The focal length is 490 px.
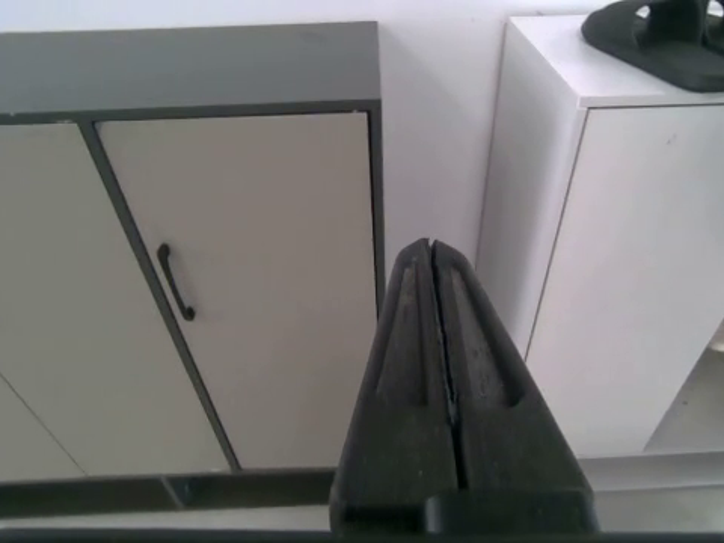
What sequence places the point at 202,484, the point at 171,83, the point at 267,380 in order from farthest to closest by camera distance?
1. the point at 202,484
2. the point at 267,380
3. the point at 171,83

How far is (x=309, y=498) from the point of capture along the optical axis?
97.5 centimetres

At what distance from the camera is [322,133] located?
0.496m

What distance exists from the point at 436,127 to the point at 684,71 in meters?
0.385

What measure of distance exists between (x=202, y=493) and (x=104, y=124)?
76.6 cm

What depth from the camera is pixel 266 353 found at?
27.14 inches

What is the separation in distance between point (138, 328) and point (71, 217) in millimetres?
171

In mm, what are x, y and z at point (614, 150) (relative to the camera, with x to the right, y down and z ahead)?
(263, -126, 496)

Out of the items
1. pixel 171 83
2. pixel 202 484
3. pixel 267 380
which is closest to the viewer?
pixel 171 83

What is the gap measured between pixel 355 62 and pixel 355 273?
24.0cm

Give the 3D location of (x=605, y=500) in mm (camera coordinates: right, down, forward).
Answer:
(485, 455, 939)

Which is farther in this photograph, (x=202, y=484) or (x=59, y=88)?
(x=202, y=484)

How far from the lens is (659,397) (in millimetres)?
757

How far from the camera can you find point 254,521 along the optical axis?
0.948 metres

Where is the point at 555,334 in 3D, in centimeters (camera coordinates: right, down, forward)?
(26.9, 8.7, 66.5)

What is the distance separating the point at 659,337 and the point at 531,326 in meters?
0.190

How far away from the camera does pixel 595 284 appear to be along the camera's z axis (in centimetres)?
60.6

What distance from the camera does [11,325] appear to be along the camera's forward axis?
2.144ft

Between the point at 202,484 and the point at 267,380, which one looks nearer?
the point at 267,380

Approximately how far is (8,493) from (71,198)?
78.2 centimetres

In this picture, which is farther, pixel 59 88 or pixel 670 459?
pixel 670 459

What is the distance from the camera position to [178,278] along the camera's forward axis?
0.610 metres

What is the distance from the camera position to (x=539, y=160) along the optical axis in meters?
0.582
